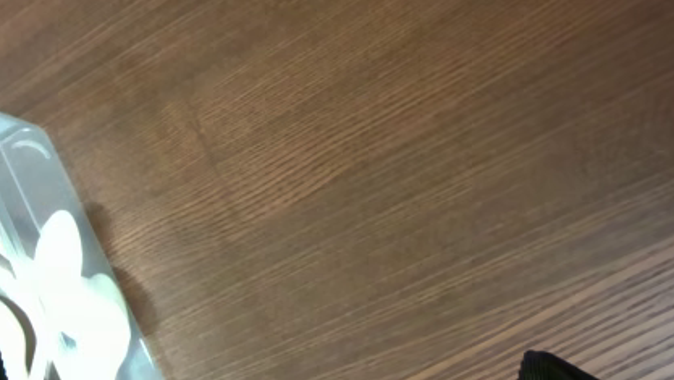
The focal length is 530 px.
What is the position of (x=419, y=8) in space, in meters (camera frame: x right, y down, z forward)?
(0.048, -0.109, 0.324)

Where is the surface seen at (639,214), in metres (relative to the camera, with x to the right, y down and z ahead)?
(0.161, 0.013, 0.307)

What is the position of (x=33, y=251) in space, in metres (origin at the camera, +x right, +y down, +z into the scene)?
(-0.204, 0.042, 0.328)

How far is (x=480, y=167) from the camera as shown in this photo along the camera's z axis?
31.5 cm

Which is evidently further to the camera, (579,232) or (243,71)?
(243,71)

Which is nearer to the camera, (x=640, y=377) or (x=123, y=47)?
(x=640, y=377)

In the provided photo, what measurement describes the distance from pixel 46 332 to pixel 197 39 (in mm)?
215

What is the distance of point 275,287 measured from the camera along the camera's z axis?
0.318 metres

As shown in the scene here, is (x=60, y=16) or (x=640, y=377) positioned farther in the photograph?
(x=60, y=16)

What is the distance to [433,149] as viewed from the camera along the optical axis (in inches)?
12.49

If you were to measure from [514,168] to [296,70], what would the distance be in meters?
0.140

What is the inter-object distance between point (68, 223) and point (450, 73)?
0.252 meters

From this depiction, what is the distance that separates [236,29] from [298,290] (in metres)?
0.169

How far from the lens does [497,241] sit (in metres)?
0.311

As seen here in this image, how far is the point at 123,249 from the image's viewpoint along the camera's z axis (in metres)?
0.327

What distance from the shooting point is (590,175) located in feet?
1.018

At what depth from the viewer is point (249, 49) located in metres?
0.330

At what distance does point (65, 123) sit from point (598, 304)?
34.3cm

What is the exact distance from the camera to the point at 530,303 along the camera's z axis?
1.009 ft

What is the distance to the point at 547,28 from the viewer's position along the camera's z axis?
318 millimetres

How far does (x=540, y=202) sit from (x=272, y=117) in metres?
0.162
